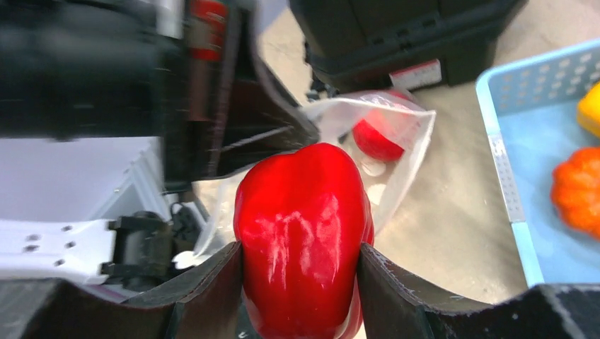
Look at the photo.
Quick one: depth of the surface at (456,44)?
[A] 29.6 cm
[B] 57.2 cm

[A]

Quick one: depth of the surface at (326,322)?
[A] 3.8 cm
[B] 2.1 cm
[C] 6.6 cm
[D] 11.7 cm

[D]

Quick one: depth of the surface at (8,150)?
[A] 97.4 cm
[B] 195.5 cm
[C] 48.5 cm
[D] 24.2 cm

[C]

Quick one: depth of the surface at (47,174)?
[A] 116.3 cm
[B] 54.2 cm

[B]

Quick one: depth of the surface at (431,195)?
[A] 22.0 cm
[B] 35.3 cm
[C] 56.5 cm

[B]

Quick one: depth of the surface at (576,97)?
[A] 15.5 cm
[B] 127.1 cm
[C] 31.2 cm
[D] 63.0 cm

[C]

